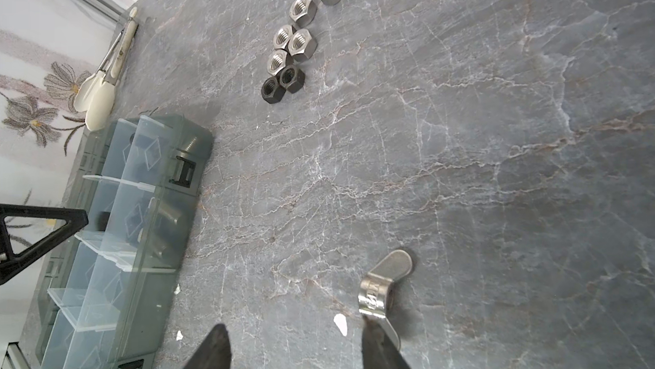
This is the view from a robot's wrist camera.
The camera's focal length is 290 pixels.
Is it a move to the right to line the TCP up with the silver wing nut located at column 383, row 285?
Yes.
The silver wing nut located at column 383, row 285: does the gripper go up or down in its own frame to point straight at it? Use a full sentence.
In the tool frame, the vertical direction toward the silver wing nut located at column 383, row 285 is down.
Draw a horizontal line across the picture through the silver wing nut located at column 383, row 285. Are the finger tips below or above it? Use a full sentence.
In the picture, the finger tips are below the silver wing nut located at column 383, row 285.
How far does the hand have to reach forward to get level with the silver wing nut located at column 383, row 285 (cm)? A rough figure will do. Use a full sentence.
Along where the gripper points, the separation between its tips and the silver wing nut located at column 383, row 285 is 6 cm.
